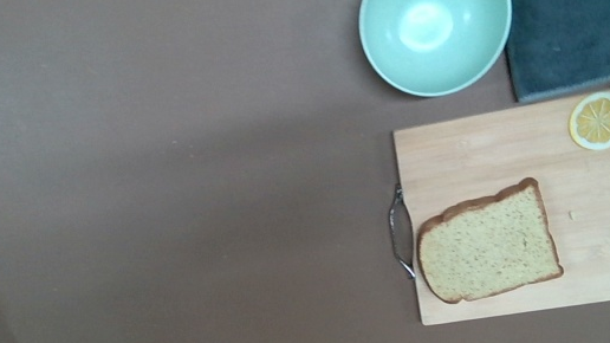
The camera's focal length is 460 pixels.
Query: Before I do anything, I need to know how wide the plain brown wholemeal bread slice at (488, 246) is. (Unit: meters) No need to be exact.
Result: Around 0.14 m across.
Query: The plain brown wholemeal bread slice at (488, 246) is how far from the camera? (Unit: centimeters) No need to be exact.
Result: Depth: 50 cm.
